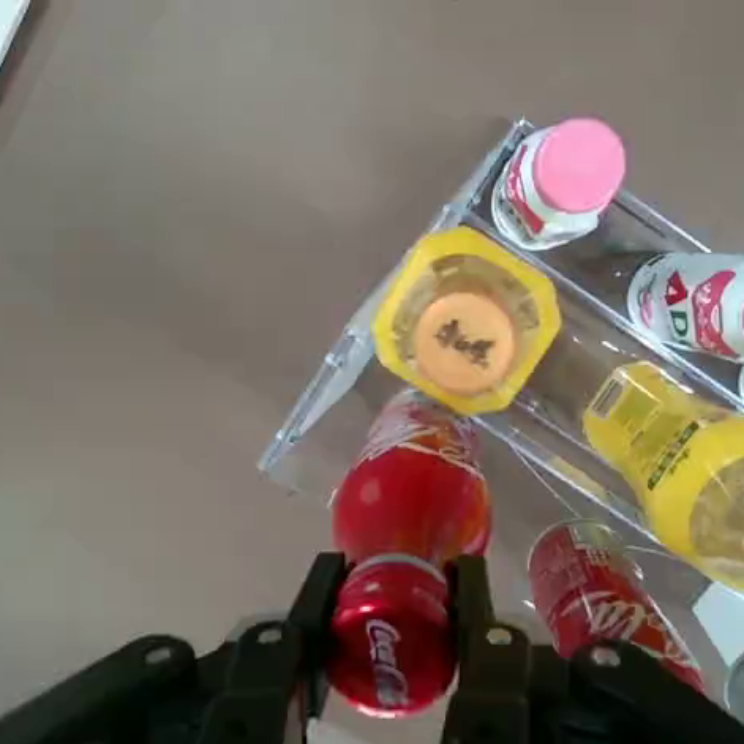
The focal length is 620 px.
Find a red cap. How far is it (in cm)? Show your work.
Location: (392, 664)
Edges: (391, 555), (391, 716)
Apparent size = 716 - 555 = 161 px
Real size: about 3.2 cm
Depth = focal length * real size / apparent size = 620 * 3.2 / 161 = 12.3 cm
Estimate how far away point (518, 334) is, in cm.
17.1
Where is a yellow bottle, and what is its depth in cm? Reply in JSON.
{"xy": [466, 323], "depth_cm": 16.7}
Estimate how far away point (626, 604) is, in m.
0.249
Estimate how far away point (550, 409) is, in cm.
48.2
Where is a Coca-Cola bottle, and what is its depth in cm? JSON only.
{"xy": [409, 509], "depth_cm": 16.8}
